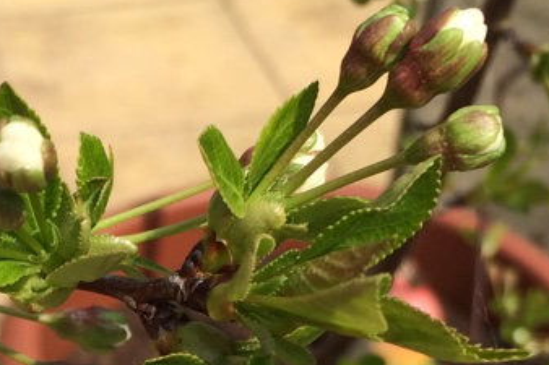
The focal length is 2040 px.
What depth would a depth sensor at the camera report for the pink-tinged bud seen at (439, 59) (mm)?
The pink-tinged bud seen at (439, 59) sits about 265 millimetres away.

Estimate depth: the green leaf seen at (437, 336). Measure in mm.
I'd estimate 238 millimetres.

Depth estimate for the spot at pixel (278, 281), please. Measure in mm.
It's roughly 253 millimetres from the lens.

